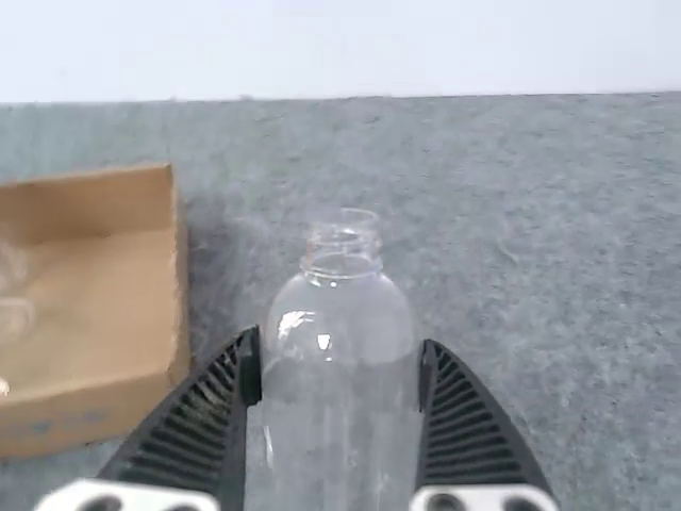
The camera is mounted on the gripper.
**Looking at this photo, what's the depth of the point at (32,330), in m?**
0.289 metres

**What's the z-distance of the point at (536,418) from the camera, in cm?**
26.3 centimetres

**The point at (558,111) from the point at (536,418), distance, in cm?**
34.2 centimetres

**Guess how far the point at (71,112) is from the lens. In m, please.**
0.455 metres

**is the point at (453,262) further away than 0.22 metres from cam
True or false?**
true

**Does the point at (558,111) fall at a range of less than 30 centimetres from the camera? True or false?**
false

